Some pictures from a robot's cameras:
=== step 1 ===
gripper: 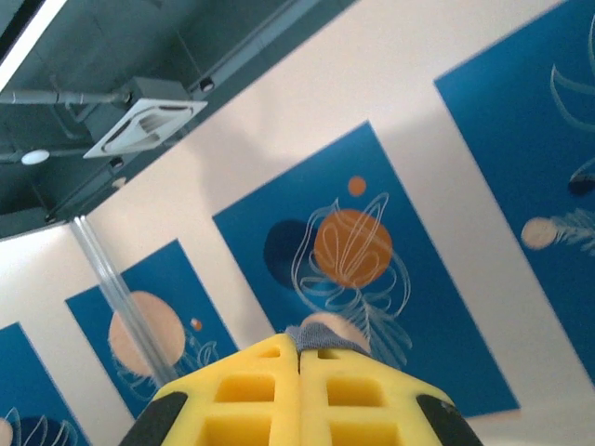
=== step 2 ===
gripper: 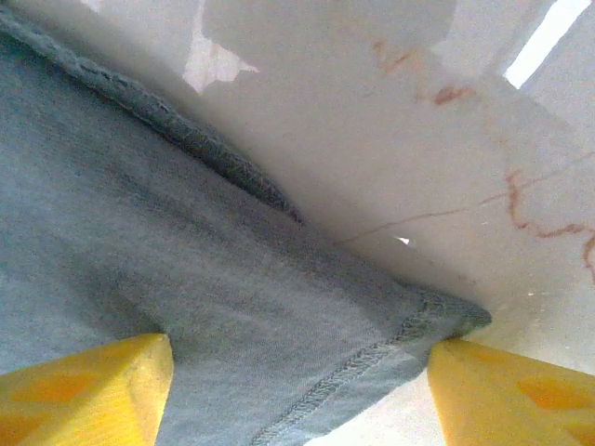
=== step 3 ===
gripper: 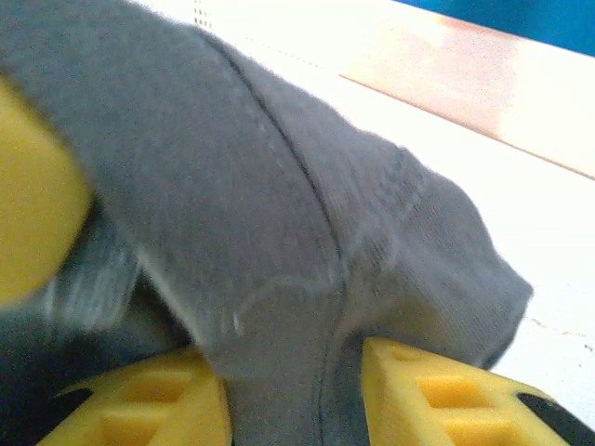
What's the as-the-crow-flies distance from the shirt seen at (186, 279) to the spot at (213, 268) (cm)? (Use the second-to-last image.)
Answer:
approximately 0.8 cm
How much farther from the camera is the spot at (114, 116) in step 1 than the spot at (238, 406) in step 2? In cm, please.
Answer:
305.8 cm
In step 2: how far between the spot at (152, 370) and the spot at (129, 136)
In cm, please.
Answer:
approximately 5.3 cm
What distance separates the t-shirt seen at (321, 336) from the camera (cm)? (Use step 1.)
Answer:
approximately 8.7 cm
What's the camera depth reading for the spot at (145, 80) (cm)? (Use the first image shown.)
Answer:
approximately 315.4 cm
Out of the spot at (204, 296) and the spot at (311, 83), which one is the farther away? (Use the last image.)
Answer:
the spot at (311, 83)
